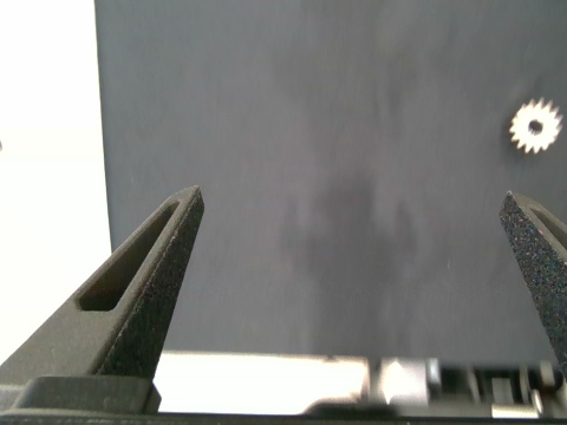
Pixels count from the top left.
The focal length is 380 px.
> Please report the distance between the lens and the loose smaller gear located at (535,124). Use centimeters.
32.9 centimetres
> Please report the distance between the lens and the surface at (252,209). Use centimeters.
40.1 centimetres
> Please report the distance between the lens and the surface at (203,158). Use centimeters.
40.4 centimetres
